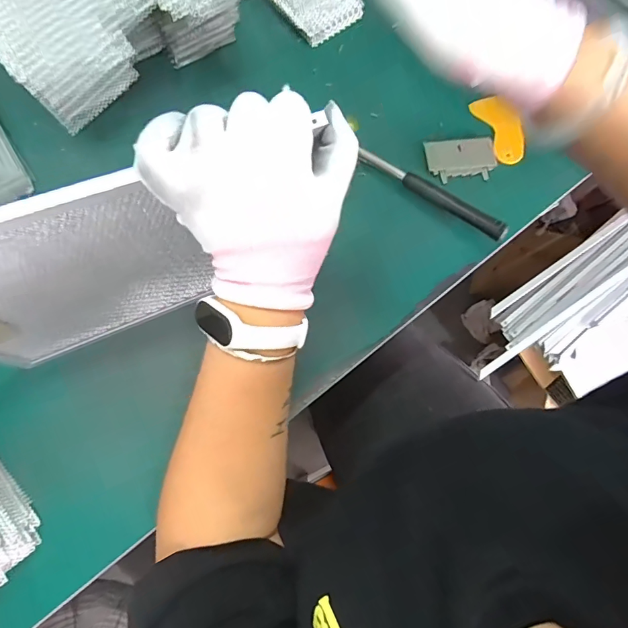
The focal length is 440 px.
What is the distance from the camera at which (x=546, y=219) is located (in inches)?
41.17

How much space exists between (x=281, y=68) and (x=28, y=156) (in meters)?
0.34

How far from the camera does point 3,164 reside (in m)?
0.51

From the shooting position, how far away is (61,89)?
421mm

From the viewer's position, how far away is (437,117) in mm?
568

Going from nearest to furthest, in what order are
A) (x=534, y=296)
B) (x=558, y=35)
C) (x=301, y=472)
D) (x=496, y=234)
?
(x=558, y=35)
(x=496, y=234)
(x=534, y=296)
(x=301, y=472)

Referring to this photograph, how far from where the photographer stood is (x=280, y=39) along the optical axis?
1.977ft

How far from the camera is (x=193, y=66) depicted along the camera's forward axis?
1.965 feet

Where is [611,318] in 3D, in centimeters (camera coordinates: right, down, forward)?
(44.5, 0.6, 65.2)

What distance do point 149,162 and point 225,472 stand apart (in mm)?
205

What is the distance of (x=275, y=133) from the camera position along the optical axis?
9.94 inches

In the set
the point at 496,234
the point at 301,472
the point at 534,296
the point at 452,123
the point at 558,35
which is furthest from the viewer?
the point at 301,472

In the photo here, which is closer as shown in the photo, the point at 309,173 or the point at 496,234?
the point at 309,173

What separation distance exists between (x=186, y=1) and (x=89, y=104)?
0.14 meters

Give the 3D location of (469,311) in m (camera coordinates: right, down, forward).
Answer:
(0.452, -0.008, 1.270)

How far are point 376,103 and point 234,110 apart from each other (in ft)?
1.31

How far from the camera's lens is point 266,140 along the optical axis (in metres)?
0.25

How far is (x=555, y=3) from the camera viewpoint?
0.830 feet

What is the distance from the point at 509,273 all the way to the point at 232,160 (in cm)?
112.8

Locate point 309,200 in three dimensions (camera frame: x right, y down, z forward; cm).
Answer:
(-0.3, -6.9, 26.6)

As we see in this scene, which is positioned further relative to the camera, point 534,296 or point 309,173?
point 534,296

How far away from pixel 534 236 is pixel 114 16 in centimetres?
101.8

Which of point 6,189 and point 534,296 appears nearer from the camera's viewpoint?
point 6,189
